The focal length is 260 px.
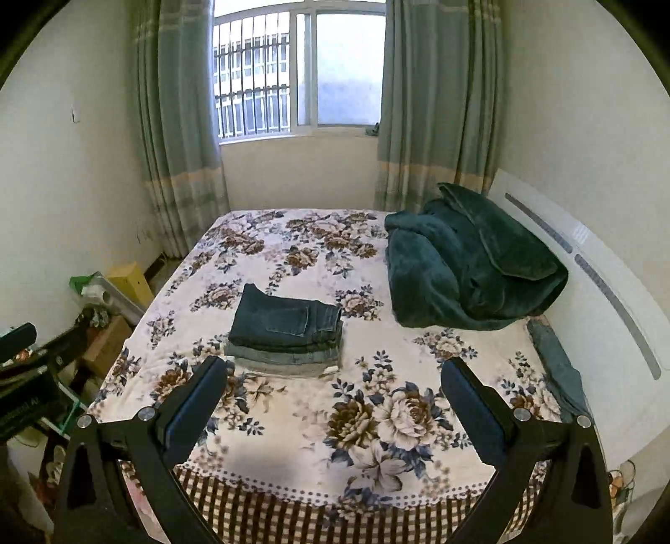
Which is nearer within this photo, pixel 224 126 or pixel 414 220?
pixel 414 220

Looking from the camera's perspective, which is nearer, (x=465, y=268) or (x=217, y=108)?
(x=465, y=268)

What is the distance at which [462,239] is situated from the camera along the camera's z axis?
95.7 centimetres

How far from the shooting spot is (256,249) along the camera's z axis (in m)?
1.28

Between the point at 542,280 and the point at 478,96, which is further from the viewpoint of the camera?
the point at 478,96

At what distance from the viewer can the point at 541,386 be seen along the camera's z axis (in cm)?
64.5

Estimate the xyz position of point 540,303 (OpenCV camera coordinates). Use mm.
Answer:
(918, 79, 860)

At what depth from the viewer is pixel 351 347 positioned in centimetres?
82.0

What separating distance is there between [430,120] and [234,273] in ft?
4.83

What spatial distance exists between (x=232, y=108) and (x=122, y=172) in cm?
101.2

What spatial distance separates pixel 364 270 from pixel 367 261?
0.247 feet

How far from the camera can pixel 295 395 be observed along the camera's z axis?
2.232 ft

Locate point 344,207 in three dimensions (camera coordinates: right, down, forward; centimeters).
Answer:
(10.2, -56.9, 183.3)

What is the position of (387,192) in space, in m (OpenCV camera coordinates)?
(0.384, -0.629, 1.656)

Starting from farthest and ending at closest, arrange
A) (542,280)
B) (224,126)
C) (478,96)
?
(224,126), (478,96), (542,280)

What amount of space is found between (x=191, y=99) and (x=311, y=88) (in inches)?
34.65

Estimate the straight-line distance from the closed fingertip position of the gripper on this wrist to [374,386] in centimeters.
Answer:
65.0

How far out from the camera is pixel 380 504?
44.1 centimetres

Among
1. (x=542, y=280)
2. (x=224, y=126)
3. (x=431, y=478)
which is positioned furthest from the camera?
(x=224, y=126)

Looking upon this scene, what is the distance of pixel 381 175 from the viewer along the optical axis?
161.0cm

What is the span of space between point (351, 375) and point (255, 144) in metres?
1.63

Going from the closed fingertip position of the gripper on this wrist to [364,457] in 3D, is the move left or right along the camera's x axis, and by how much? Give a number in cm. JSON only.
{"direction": "right", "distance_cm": 8.5}

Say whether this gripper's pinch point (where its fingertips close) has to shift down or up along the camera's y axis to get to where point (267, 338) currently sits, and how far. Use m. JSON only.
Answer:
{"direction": "down", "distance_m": 0.100}

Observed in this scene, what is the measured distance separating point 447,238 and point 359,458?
86.9cm

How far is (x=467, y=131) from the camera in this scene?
4.328 ft

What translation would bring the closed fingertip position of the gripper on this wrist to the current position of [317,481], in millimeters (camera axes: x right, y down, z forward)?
(-32, 432, 364)

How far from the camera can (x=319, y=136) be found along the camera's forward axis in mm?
1540
